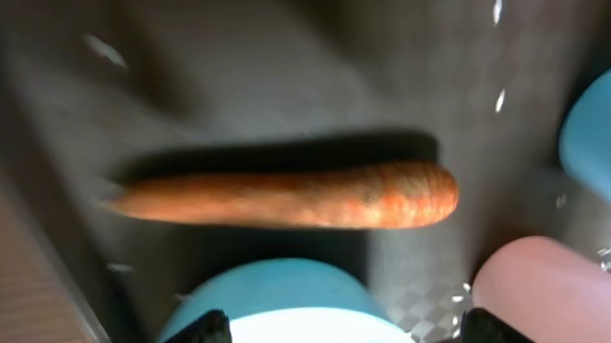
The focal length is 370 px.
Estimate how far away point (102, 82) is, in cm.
11.7
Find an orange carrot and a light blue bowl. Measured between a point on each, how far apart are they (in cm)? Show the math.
Orange carrot: pixel (399, 194), depth ≈ 13.3 cm
Light blue bowl: pixel (271, 287), depth ≈ 12.9 cm
Difference in the image plane ≈ 5.7 cm
Depth difference = 13.3 − 12.9 = 0.4 cm
Distance = √(difference in the image plane² + depth difference²) = √(5.7² + 0.4²) = 5.7 cm
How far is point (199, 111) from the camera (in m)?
0.128
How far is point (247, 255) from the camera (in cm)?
15.9
